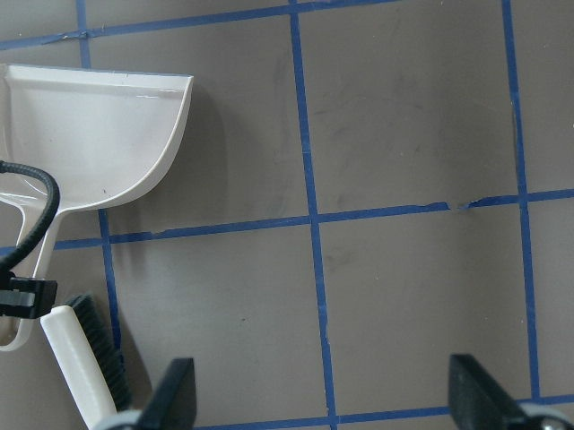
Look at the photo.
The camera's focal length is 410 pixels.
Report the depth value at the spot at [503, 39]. 0.457 m
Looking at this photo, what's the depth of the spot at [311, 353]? 0.484 m
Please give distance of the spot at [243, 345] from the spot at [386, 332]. 0.167 m
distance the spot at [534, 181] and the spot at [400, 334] 0.230 m
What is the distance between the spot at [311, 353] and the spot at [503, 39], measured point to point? 0.415 m
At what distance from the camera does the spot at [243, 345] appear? 0.486 m
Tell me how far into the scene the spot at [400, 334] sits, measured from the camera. 0.480 m
